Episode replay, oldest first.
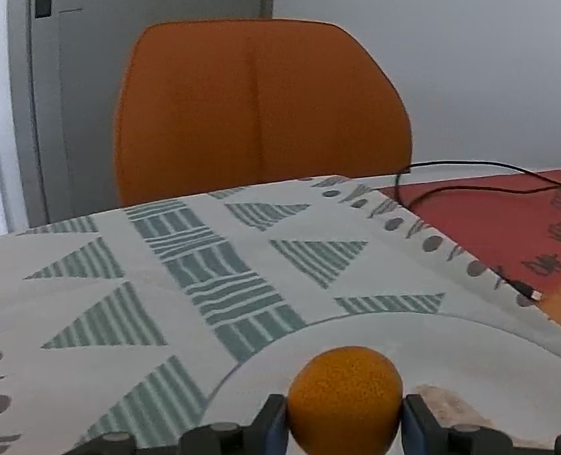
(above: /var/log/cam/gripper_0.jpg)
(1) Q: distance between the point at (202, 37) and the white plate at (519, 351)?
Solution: approximately 63.4 centimetres
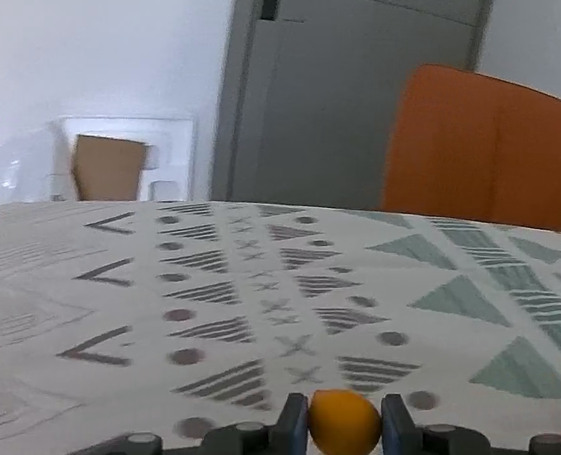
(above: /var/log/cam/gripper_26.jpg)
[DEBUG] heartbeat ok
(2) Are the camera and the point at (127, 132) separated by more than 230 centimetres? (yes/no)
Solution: no
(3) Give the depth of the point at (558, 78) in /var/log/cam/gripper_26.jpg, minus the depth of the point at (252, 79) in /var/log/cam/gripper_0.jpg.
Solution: 50.3 centimetres
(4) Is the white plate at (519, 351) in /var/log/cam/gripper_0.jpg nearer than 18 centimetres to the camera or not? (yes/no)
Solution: no
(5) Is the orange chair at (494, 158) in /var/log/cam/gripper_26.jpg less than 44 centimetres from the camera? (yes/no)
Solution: no
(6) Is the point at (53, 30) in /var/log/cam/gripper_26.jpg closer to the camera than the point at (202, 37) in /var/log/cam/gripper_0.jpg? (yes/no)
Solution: no
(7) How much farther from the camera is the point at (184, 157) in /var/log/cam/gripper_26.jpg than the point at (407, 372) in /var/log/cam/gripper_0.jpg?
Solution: 140.7 centimetres
